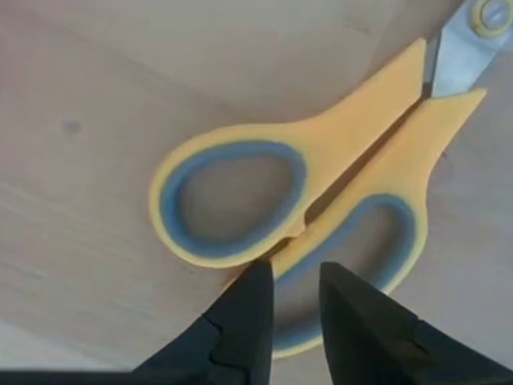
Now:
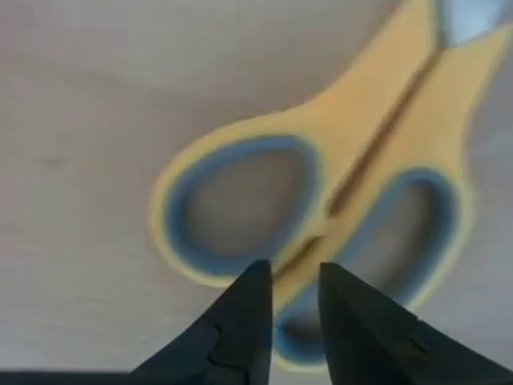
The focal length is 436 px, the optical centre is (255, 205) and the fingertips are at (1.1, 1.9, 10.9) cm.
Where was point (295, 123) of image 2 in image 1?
[291, 136]
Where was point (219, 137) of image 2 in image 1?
[223, 134]
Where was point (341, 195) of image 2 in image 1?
[319, 206]
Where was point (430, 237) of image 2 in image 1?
[388, 253]
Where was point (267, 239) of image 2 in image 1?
[249, 233]
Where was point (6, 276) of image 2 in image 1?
[2, 221]
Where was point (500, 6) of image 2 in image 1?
[479, 72]
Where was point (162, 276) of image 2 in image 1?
[148, 248]
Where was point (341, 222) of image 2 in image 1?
[314, 229]
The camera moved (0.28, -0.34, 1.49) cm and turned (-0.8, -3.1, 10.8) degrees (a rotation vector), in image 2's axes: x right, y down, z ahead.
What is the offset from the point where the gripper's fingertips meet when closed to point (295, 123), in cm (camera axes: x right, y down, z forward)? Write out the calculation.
Match in image 1: (291, 136)
Lens distortion: small
Without the rotation = (291, 136) rotated by (0.8, 3.1, -10.8) degrees = (301, 122)
Disparity in x = 301 - 295 = 6 px, too small to triangulate
Depth by eye ~ 10.7 cm
Right of the camera = (x - centre x) * depth / focal length = (295 - 255) * 10.7 / 436 = 1.0 cm
Down from the camera = (y - centre y) * depth / focal length = (123 - 205) * 10.7 / 436 = -2.0 cm
From the fingertips = (right, down, depth) - fingertips = (1.0, -2.0, 10.7) - (1.1, 1.9, 10.9) = (-0.1, -3.9, -0.2) cm
Between the fingers? no
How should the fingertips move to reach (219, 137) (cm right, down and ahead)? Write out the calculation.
Match in image 1: (223, 134)
Lens distortion: small
Without the rotation = (223, 134) rotated by (0.8, 3.1, -10.8) degrees = (233, 133)
Disparity in x = 233 - 219 = 14 px
Pixels from centre = 233 - 255 = -22 px
Depth = (focal length * move right - pixels from centre * move ahead) / disparity = (436 * 0.28 - (-22) * 1.49) / 14 = (122.08 - (-32.78)) / 14 = 154.86 / 14 = 11.1 cm
Right of the camera = (x - centre x) * depth / focal length = (219 - 255) * 11.1 / 436 = -0.9 cm
Down from the camera = (y - centre y) * depth / focal length = (137 - 205) * 11.1 / 436 = -1.7 cm
From the fingertips = (right, down, depth) - fingertips = (-0.9, -1.7, 11.1) - (1.1, 1.9, 10.9) = (-2.0, -3.6, 0.2) cm
Between the fingers? no
